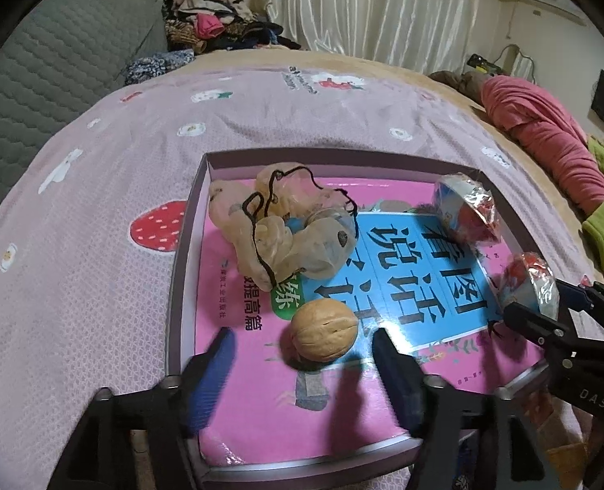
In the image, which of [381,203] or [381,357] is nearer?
[381,357]

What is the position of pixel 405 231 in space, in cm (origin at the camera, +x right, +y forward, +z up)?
(8.4, 19.3, 1.2)

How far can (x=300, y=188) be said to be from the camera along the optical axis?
0.529 feet

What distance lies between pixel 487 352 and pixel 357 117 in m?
0.327

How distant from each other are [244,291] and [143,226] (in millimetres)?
105

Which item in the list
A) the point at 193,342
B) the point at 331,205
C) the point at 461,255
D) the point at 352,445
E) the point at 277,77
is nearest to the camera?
the point at 352,445

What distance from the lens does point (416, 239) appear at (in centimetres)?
19.0

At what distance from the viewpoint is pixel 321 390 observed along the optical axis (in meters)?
0.115

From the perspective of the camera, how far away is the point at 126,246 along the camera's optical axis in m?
0.158

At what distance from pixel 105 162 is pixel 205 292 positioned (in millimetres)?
237

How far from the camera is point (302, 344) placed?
0.114 m

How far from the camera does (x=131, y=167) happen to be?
21.7 centimetres

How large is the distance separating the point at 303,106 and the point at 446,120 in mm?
308

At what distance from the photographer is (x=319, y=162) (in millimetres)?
219

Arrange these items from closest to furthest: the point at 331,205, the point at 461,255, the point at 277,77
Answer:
1. the point at 331,205
2. the point at 461,255
3. the point at 277,77

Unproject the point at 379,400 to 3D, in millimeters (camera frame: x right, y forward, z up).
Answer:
(42, 112, -83)

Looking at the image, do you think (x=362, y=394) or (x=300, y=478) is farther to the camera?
(x=362, y=394)

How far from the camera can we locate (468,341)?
5.34 inches

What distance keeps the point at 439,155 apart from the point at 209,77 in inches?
19.89

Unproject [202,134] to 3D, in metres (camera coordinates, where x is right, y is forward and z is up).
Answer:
(-0.115, 0.255, 0.129)

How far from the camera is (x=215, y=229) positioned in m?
0.175

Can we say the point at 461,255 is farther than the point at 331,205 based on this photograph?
Yes

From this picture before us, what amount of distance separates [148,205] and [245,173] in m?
0.090
